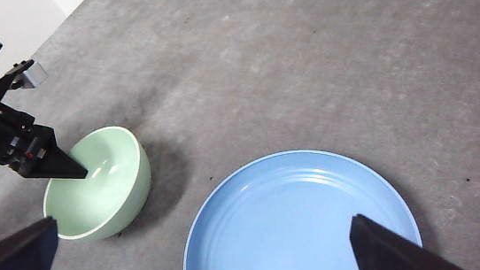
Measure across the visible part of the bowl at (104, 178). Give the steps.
Physical span ~ 13.2 cm
Opposite edges: (64, 239), (135, 137)
Apparent span = sqrt((135 - 64)**2 + (239 - 137)**2) = 124 px
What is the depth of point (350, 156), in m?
0.39
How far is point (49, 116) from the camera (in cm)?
65.7
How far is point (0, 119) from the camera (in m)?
0.42
